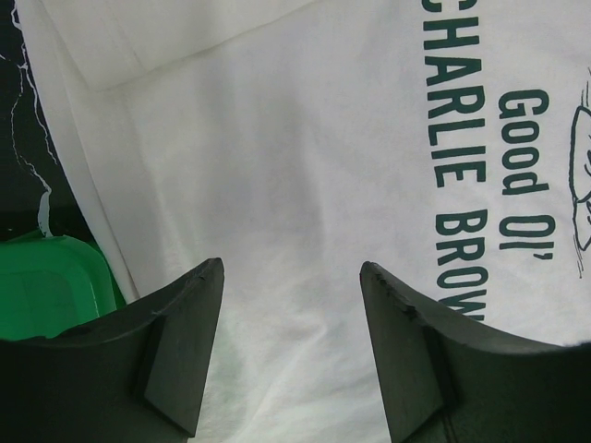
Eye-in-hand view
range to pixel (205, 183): 193 millimetres
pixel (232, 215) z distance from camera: 198 millimetres
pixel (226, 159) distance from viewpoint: 191 millimetres
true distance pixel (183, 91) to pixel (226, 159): 40 millimetres
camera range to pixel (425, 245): 207 millimetres
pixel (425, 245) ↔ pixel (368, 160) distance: 59 millimetres
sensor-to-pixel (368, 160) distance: 194 millimetres
